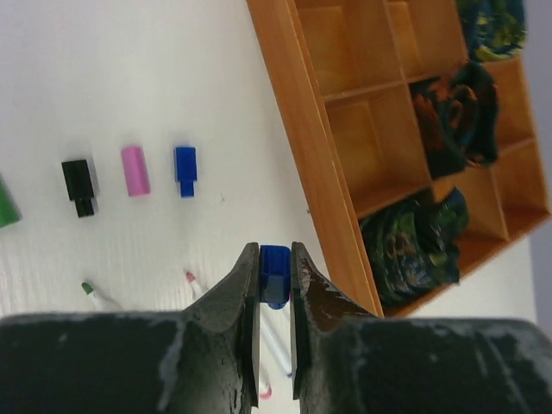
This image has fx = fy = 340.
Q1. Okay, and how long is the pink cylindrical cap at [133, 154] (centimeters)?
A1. It's about 3 cm long.

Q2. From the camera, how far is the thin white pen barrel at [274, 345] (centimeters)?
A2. The camera is 25 cm from the thin white pen barrel at [274, 345].

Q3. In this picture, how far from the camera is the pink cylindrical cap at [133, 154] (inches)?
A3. The depth is 8 in.

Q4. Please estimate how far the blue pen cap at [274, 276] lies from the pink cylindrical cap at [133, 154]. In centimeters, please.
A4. Best guess: 14 cm.

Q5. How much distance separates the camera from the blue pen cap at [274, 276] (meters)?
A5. Maybe 0.12 m.

